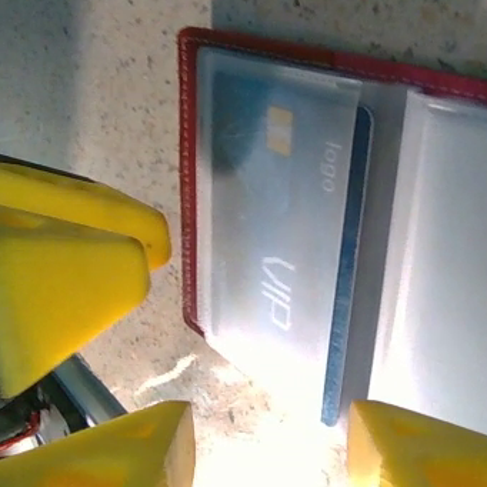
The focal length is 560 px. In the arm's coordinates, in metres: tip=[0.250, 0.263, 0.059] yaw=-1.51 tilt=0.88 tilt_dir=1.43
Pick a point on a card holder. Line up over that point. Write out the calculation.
Card holder: at (184, 180)
Going straight down, the gripper lands at: (415, 347)
Error right in the picture ≈ -0.092 m
Error up in the picture ≈ 0.020 m
Picture right, in the arm's axes = (cos(yaw), sin(yaw)) = (cos(-1.51), sin(-1.51)) = (0.061, -0.998)
Picture up, in the arm's axes = (-sin(yaw), cos(yaw)) = (0.998, 0.061)
Move = error right · picture right + error up · picture up = -0.092 · (0.061, -0.998) + 0.020 · (0.998, 0.061) = (0.014, 0.093) m
Target = tip + move = (0.250, 0.263) + (0.014, 0.093) = (0.264, 0.356) m
Distance to move = √(0.014² + 0.093²) = 0.094 m
Lined up before the move (within 0.02 m)? 0.094 ≥ 0.02, so no
